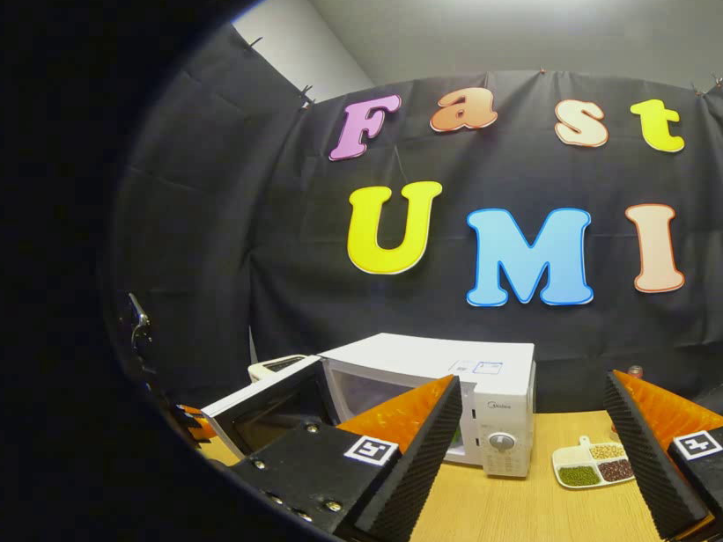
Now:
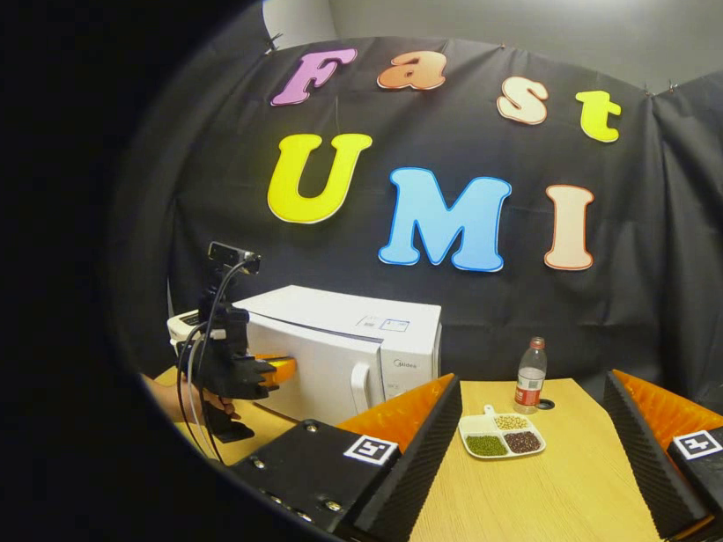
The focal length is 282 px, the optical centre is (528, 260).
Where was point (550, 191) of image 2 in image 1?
[630, 213]
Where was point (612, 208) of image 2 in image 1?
[695, 220]
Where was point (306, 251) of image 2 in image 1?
[395, 301]
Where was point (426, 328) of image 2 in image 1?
[520, 368]
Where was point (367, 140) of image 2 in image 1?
[437, 186]
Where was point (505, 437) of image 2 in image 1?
[599, 467]
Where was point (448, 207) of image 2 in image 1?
[530, 244]
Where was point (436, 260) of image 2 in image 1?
[525, 298]
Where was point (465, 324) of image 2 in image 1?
[560, 358]
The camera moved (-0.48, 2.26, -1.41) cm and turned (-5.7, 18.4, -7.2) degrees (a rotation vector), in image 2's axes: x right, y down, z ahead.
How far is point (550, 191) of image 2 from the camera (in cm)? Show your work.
In image 1: (630, 213)
Lens distortion: too large to triangulate
Depth by eye: about 84.7 cm
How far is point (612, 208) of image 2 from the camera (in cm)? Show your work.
In image 1: (695, 220)
Lens distortion: too large to triangulate
Depth by eye: about 90.6 cm
